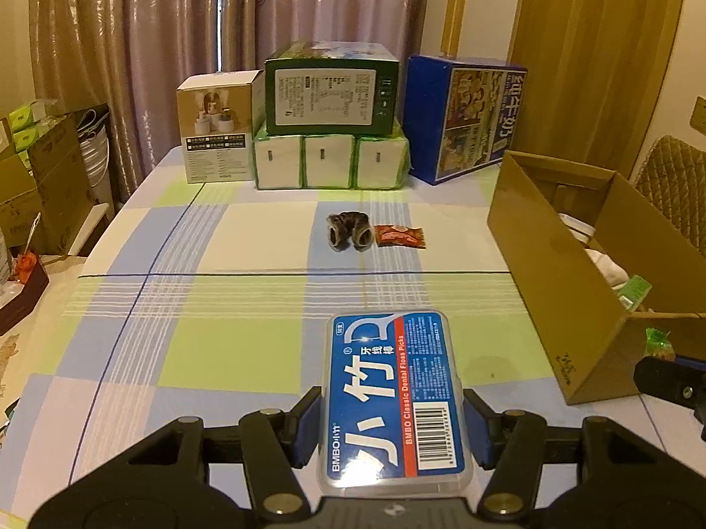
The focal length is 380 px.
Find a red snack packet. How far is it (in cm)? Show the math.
Position in the image: (388, 235)
Edges: (376, 235), (423, 237)
Apparent span = sqrt((423 - 376)^2 + (237 - 235)^2) = 47 px
Real span: about 6.8 cm
Distance = focal length * real span / apparent span = 380 * 6.8 / 47 = 55.0 cm
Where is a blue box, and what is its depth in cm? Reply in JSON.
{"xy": [461, 105], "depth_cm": 58.0}
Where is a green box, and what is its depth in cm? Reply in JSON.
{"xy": [326, 87], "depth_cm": 49.3}
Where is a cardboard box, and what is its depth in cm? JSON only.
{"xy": [593, 342], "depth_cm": 30.8}
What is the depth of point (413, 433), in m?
0.125
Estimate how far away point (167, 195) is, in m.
0.560
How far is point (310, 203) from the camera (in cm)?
57.5
